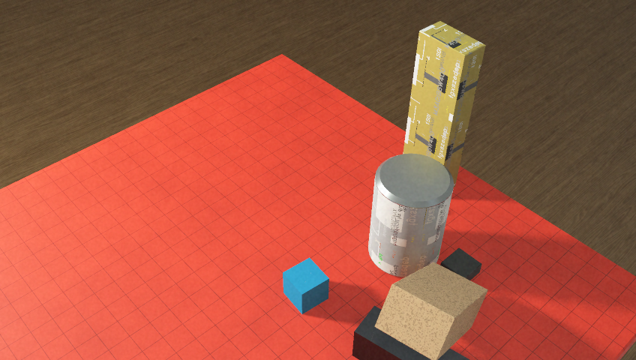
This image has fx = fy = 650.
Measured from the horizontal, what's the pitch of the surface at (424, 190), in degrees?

0

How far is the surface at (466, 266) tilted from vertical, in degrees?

90

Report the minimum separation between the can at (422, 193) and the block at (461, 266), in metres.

0.006

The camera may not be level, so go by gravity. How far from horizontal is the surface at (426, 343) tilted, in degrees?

56

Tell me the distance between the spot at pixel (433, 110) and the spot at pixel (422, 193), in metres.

0.126

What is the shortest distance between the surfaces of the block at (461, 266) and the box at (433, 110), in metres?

0.086

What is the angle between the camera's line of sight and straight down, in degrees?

46

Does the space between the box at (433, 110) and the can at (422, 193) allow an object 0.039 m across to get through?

Yes.

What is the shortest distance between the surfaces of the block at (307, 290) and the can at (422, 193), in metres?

0.063

